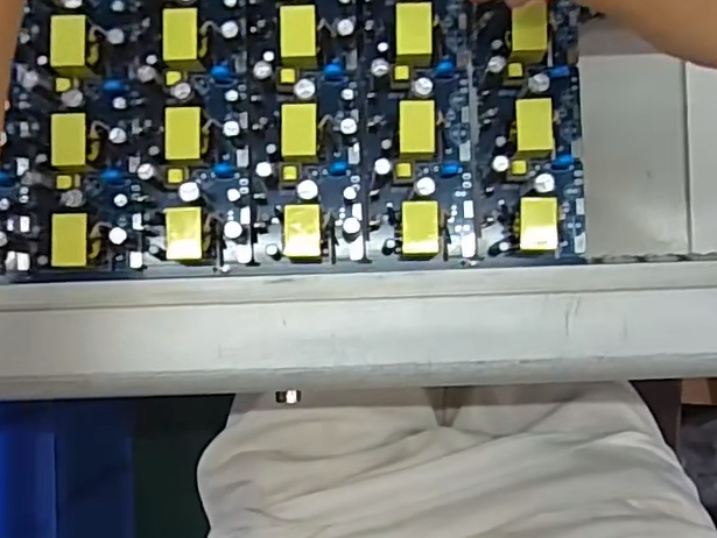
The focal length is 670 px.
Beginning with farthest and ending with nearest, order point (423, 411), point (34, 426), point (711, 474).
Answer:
point (711, 474) > point (34, 426) > point (423, 411)

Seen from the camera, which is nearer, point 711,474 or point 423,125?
point 423,125

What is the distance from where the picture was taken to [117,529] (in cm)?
92.6

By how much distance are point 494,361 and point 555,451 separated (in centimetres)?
17.5

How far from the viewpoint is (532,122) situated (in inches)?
11.04

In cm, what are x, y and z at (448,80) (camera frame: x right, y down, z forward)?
(4.0, -8.3, 30.0)

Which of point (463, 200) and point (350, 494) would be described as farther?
point (350, 494)

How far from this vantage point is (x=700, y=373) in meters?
0.278

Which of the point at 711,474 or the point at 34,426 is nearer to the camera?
the point at 34,426

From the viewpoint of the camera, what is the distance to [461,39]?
300 millimetres

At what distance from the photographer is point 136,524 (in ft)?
3.214

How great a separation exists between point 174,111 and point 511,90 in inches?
5.70

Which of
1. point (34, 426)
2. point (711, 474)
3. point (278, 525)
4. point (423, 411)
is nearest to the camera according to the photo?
point (278, 525)

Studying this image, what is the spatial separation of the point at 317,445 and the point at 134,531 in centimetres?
67.5

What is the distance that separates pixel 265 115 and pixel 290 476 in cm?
22.7

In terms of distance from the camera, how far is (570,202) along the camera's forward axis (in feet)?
0.963

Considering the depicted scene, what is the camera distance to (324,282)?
0.931ft

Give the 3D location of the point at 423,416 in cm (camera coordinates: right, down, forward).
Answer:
(4.4, 9.9, 44.5)

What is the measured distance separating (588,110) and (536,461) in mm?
219

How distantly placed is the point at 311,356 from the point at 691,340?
158 mm

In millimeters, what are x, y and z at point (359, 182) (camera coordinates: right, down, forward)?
(0, -38, 294)

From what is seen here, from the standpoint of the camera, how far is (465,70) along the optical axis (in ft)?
0.982

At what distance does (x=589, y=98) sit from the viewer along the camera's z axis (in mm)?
415
